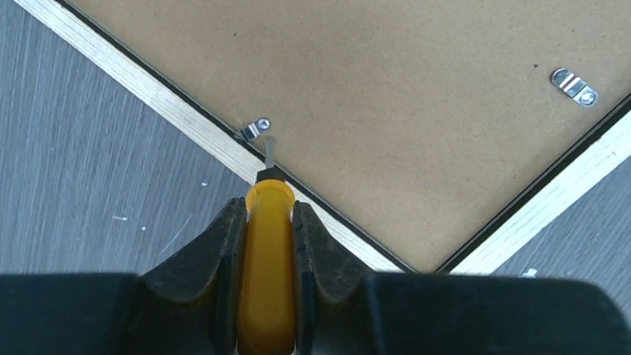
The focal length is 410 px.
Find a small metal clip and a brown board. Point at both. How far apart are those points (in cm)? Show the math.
Small metal clip: at (574, 86), depth ≈ 18.2 cm
Brown board: at (384, 38), depth ≈ 19.5 cm
Offset in the image plane ≈ 8.5 cm
Depth offset = 19.5 - 18.2 = 1.3 cm
Total distance = √(offset in the image plane² + depth offset²) = √(8.5² + 1.3²) = 8.6 cm
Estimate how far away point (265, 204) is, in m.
0.126
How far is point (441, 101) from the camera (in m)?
0.197
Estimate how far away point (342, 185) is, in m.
0.221
